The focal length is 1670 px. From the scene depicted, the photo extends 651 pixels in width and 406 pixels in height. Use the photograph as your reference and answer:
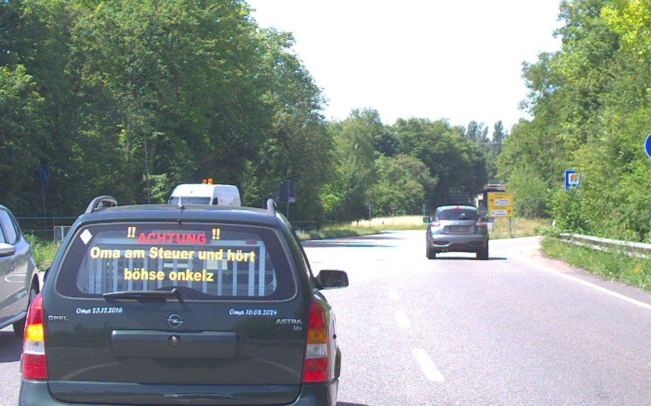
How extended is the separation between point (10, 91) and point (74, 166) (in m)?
5.43

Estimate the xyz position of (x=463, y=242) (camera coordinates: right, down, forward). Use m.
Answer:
(3.88, 1.09, 47.13)

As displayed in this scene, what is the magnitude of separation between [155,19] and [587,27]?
1997 cm

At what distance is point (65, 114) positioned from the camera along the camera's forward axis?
2690 inches

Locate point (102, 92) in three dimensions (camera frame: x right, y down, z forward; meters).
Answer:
(-9.60, -4.76, 71.86)

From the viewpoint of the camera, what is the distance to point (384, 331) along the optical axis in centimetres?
1880

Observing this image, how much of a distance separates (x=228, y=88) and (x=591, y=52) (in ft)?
68.7

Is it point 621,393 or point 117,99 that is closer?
point 621,393

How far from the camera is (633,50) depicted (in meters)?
53.4

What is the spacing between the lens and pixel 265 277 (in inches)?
342

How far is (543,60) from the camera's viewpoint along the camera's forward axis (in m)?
72.5

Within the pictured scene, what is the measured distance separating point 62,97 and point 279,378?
57.6 m

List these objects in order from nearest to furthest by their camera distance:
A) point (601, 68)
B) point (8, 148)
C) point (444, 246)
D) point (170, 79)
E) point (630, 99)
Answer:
point (444, 246)
point (630, 99)
point (8, 148)
point (601, 68)
point (170, 79)

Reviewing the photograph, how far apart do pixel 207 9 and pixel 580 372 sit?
206ft

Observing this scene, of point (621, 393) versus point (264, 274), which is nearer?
point (264, 274)

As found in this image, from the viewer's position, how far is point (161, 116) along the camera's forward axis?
75350 mm

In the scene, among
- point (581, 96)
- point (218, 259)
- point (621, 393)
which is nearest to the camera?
point (218, 259)

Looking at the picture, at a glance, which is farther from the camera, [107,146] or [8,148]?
[107,146]

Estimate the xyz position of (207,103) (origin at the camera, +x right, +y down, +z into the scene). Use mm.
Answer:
(-5579, -4699, 79142)

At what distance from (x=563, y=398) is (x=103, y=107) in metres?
59.2

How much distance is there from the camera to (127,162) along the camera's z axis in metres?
73.2

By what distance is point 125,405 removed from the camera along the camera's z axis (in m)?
8.01

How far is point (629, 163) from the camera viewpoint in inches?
1880
